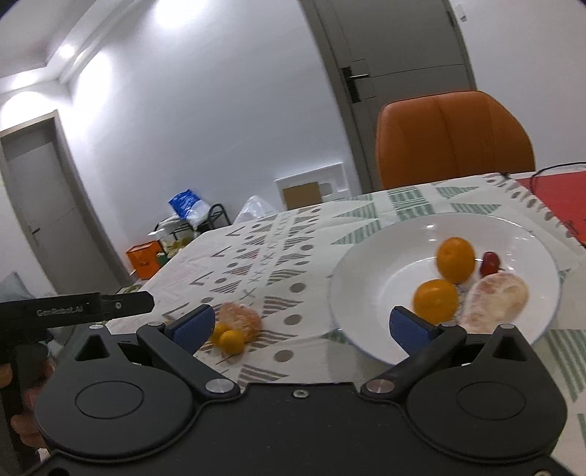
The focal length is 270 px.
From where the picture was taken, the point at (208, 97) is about 162 cm away.
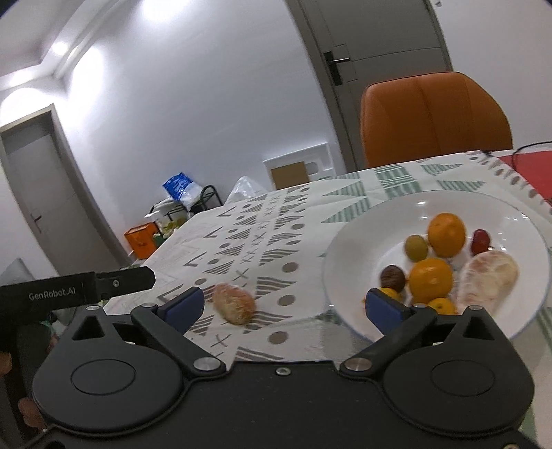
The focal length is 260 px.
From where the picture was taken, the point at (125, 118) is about 181 cm away.
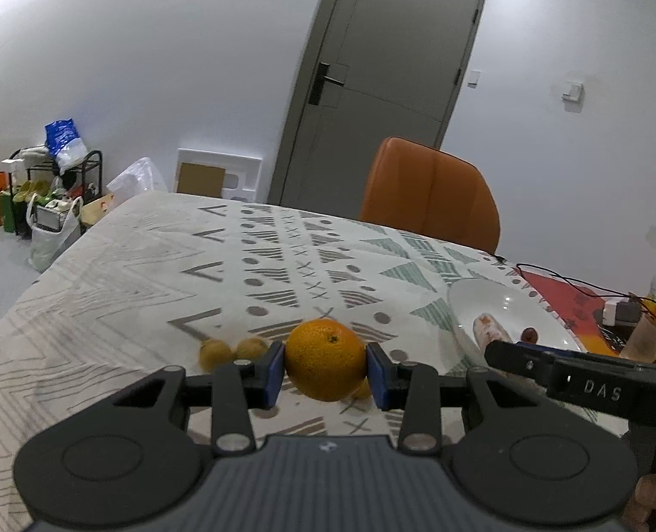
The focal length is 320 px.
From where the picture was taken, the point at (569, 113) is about 84 cm away.
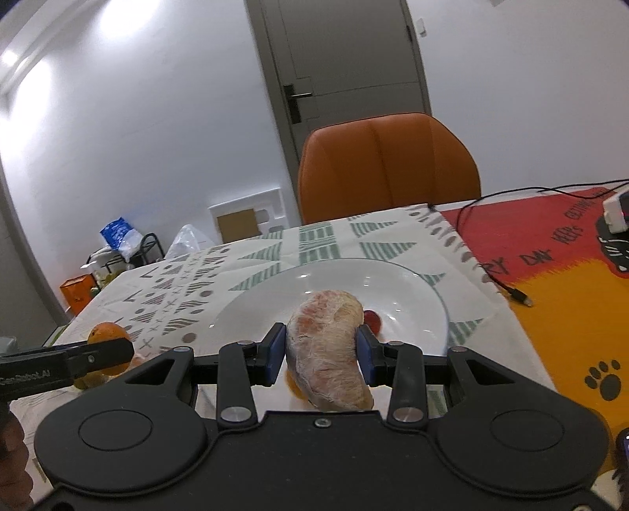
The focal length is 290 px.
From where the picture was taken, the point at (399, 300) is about 26 cm away.
